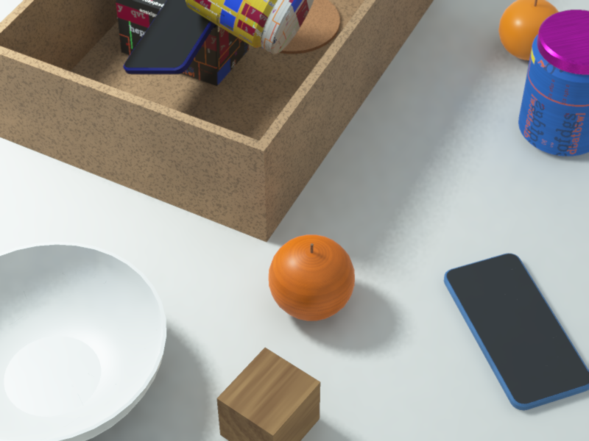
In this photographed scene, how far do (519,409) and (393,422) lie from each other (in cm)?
10.4

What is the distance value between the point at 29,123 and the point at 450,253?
0.419 metres

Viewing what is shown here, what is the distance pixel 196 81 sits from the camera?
126.8 centimetres

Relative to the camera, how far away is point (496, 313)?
1064 millimetres

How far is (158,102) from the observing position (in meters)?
1.248

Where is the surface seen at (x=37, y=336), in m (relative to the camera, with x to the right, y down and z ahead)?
(-0.221, 0.100, 1.054)

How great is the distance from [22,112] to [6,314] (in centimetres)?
21.7

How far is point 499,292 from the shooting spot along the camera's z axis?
1079mm

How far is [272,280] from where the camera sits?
3.414ft

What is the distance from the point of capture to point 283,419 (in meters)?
0.941

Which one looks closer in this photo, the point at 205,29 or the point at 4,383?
the point at 4,383

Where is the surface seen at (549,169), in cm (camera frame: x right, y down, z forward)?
(24.7, -5.0, 118.9)

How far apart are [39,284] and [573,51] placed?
52.2 cm

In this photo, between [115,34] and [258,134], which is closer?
[258,134]

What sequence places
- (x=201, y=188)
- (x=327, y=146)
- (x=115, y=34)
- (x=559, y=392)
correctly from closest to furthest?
(x=559, y=392) → (x=201, y=188) → (x=327, y=146) → (x=115, y=34)

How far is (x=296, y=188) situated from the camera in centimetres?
115.2

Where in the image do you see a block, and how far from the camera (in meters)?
[269, 402], 0.951 meters

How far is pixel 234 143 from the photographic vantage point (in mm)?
1050
